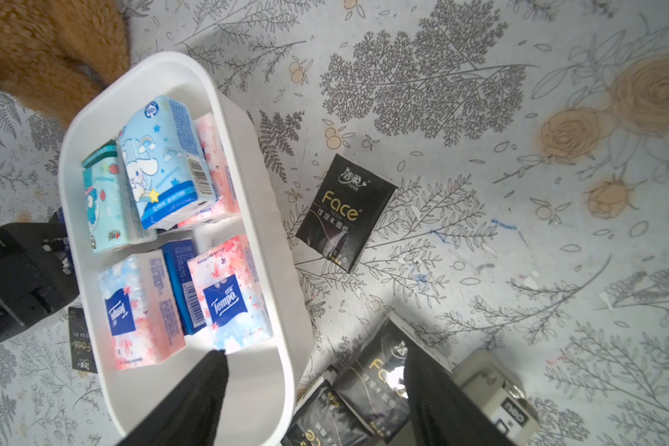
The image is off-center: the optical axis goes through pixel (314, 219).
Operator: What translation, in m, carries the fingertip point onto the black packet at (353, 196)? Express it along the camera axes: x right, y down, z forward.
Robot: (0.024, -0.065, 0.071)
